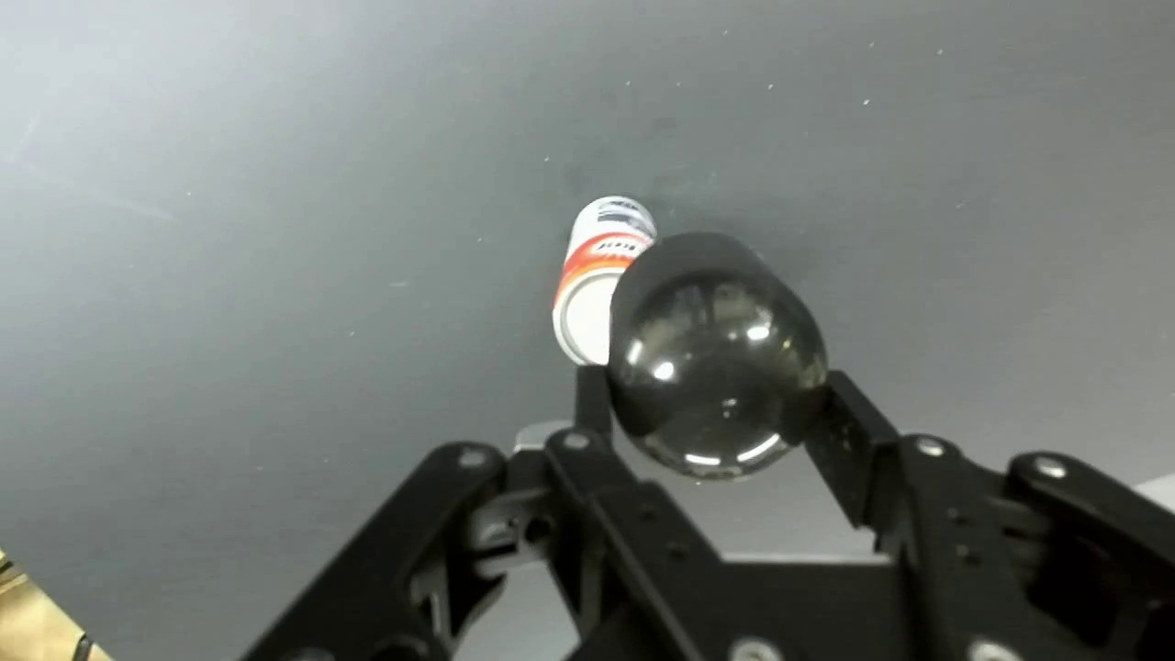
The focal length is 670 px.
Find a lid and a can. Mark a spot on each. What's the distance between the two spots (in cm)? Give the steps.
Lid: pixel (717, 349), depth ≈ 14.5 cm
Can: pixel (606, 252), depth ≈ 30.5 cm
Difference in the image plane ≈ 4.5 cm
Depth difference = 30.5 - 14.5 = 16.0 cm
Total distance = sqrt(difference in the image plane^2 + depth difference^2) = sqrt(4.5^2 + 16.0^2) = 16.6 cm
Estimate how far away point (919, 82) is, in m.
0.387
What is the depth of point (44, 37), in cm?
39.2
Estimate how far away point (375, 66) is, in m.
0.393
